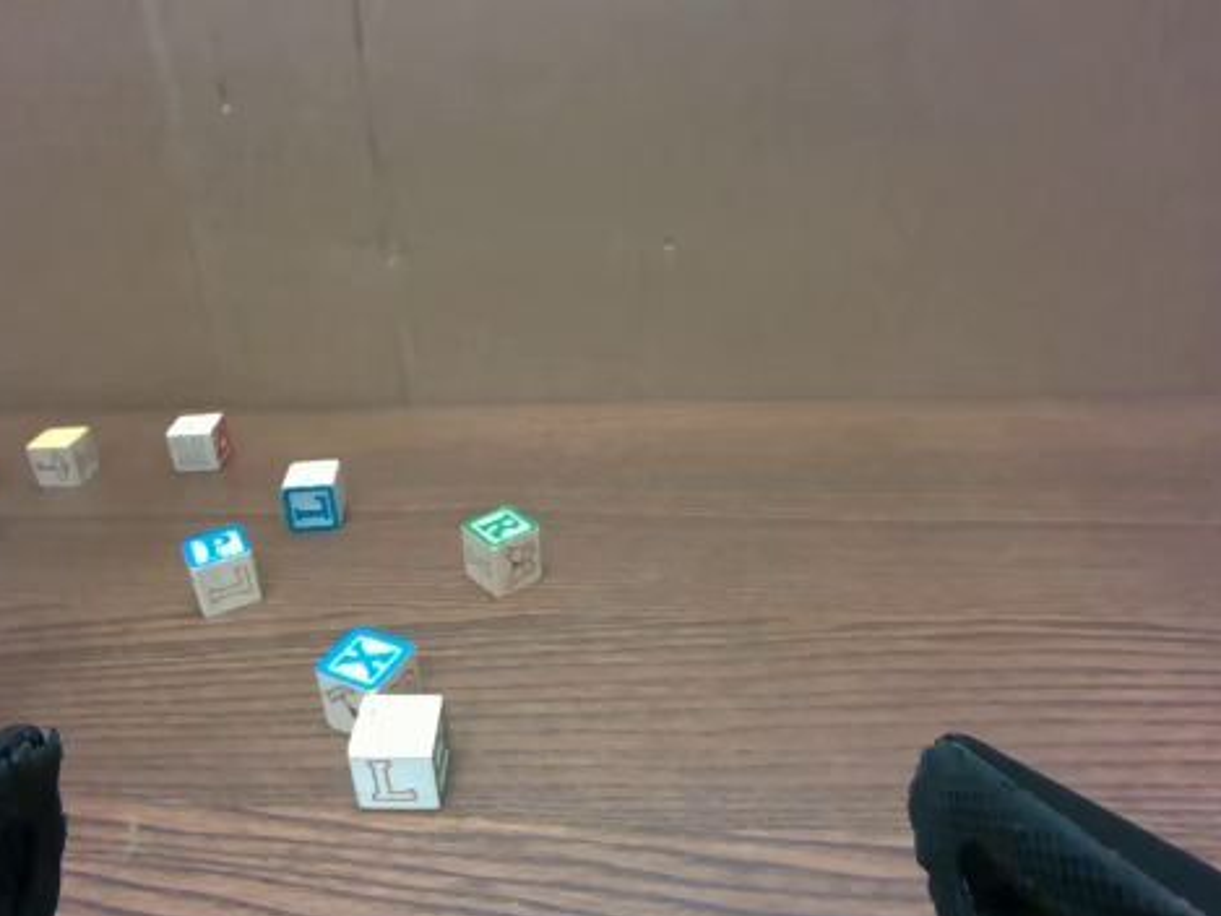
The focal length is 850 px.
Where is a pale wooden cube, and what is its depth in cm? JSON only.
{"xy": [399, 740], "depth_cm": 29.8}
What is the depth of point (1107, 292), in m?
0.547
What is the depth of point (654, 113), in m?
0.531
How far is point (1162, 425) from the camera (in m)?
0.534
